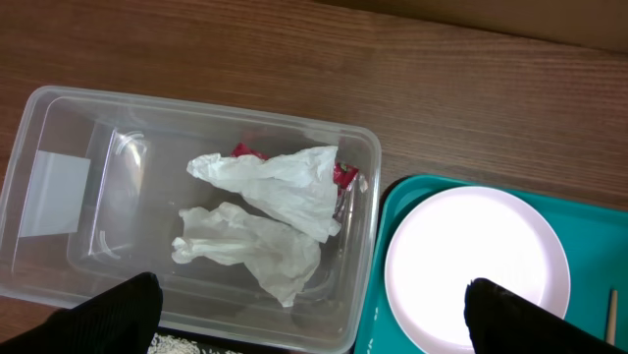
To bring the tool in line with the small plate at <474, 235>, nudge it right.
Depth-wise, along the approach, the small plate at <474, 235> lies in front of the fingers by 21 cm.
